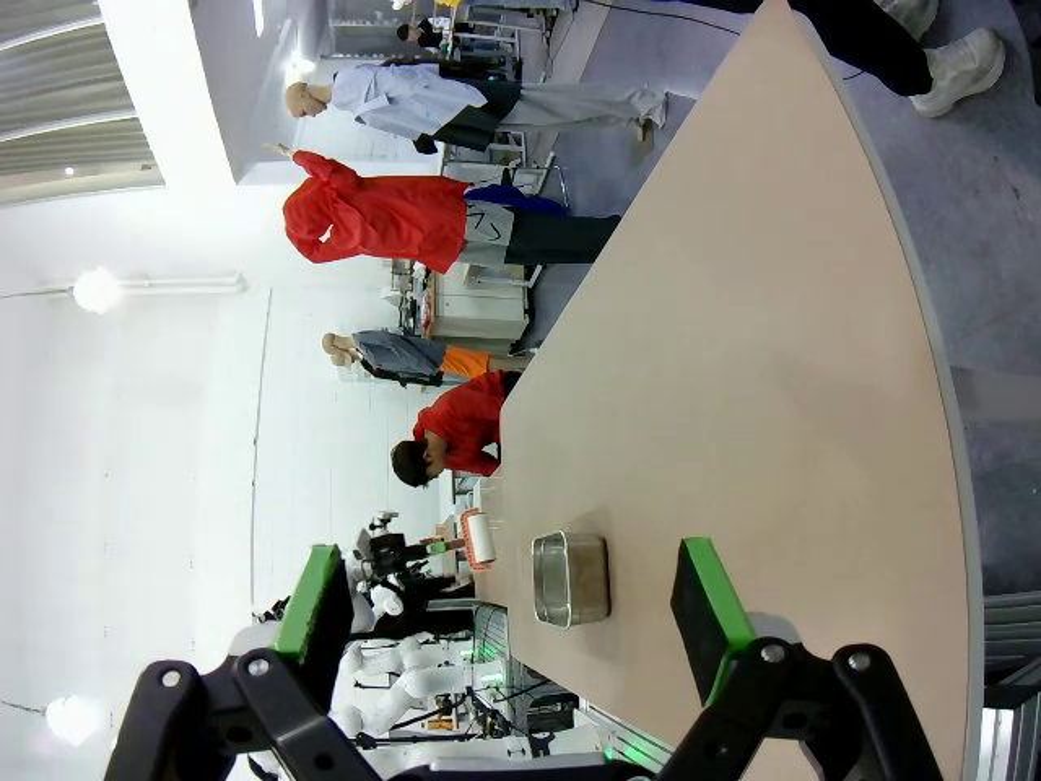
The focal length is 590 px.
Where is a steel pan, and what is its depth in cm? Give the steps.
Pixel: (570, 576)
Opposite edges: (568, 530), (573, 624)
Apparent size = √((573 − 568)² + (624 − 530)²) = 94 px
Real size ≈ 11.8 cm
Depth = focal length × real size ÷ apparent size = 590 × 11.8 ÷ 94 = 74.1 cm
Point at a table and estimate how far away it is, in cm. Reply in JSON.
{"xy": [749, 326], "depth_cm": 44.2}
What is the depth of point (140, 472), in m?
4.166
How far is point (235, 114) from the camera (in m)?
3.573
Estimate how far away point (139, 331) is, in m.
4.522
